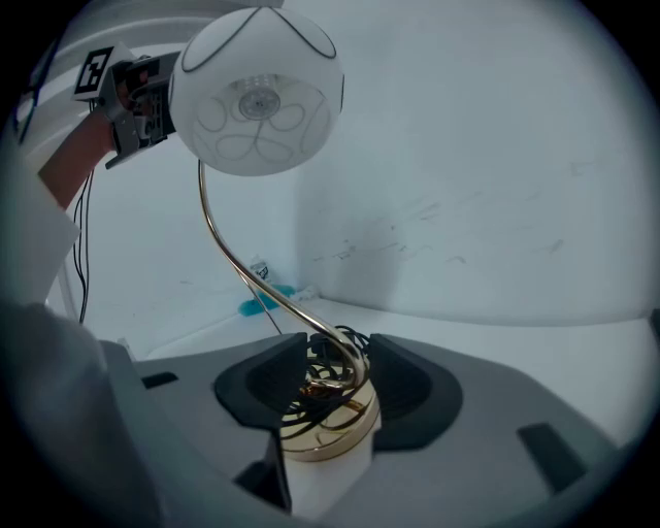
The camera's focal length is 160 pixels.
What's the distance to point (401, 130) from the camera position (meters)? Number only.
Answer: 0.176
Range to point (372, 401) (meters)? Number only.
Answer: 0.124
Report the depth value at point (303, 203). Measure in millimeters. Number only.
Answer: 404
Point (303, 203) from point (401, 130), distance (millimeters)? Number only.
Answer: 291
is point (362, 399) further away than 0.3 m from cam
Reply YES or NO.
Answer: NO
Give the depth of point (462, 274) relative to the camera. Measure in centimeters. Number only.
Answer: 18.2
